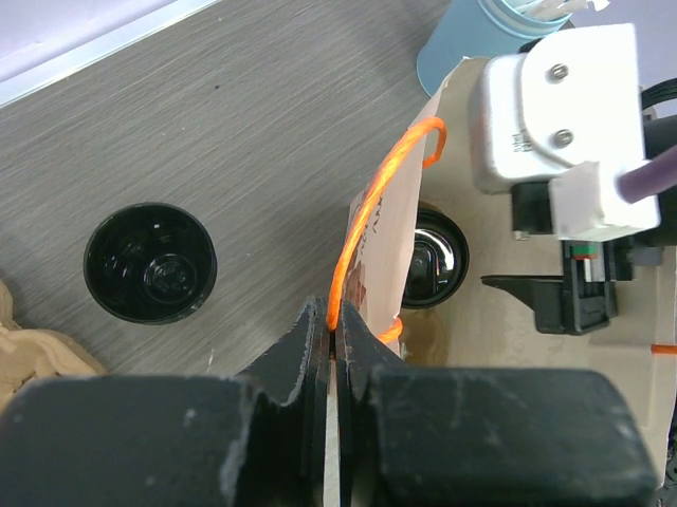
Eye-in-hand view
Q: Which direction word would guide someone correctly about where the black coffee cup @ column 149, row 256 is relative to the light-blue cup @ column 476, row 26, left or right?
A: left
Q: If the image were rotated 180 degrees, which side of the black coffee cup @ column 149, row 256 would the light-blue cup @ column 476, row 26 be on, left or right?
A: left
